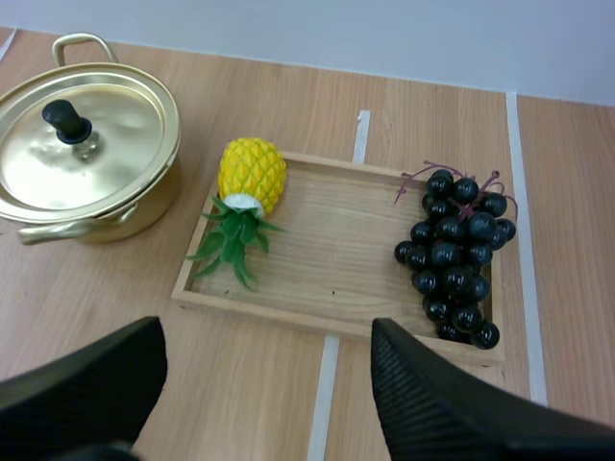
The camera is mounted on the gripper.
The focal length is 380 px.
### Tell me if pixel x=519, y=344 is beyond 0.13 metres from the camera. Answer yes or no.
Yes

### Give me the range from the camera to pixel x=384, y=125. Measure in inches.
Around 16.1 inches

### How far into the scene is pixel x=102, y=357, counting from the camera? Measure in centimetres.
Around 8.4 centimetres

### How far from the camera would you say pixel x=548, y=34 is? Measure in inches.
Around 14.3 inches

